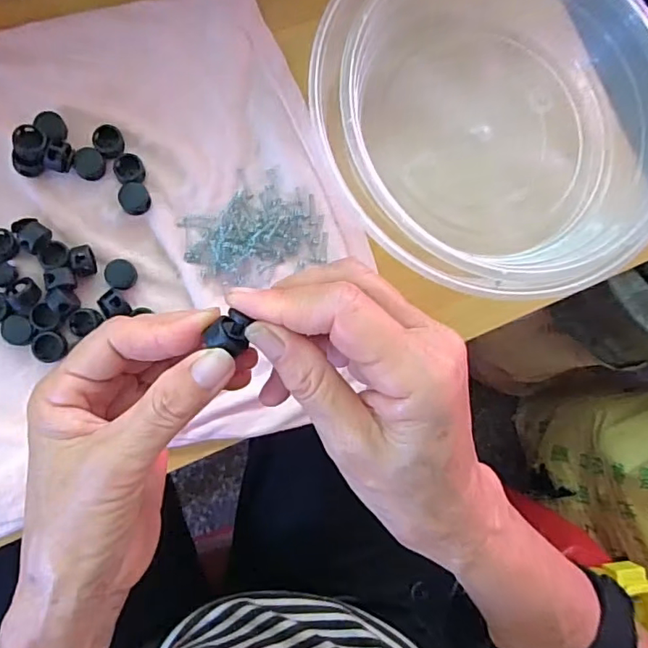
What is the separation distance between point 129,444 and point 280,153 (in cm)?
20.2

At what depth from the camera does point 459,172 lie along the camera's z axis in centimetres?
34.9

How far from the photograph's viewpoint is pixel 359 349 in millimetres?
192

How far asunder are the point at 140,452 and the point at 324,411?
71mm

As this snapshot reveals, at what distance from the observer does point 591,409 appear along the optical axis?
76.4cm

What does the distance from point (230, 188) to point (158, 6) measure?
0.118 meters

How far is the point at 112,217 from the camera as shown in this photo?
0.297m

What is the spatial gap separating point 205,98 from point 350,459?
231mm

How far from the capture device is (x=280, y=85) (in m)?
0.324

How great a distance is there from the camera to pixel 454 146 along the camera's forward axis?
1.149 ft

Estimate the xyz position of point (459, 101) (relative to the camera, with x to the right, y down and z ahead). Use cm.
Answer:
(8.6, -14.5, 35.3)

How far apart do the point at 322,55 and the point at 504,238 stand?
158 mm

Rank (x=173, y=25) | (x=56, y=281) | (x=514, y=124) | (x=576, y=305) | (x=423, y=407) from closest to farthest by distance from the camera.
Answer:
(x=423, y=407)
(x=56, y=281)
(x=173, y=25)
(x=514, y=124)
(x=576, y=305)

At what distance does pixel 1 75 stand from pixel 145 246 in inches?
5.07

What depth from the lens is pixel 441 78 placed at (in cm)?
34.7

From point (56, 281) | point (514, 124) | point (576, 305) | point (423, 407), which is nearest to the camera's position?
point (423, 407)

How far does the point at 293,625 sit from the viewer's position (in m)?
0.348

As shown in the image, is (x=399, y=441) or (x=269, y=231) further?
(x=269, y=231)

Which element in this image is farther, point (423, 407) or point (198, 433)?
point (198, 433)

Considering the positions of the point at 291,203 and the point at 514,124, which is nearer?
the point at 291,203

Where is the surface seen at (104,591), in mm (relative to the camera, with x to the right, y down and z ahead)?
(-90, 109, 210)

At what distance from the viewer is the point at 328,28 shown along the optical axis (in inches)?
11.63

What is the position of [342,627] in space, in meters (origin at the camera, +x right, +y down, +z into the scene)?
(0.010, 0.200, 0.358)
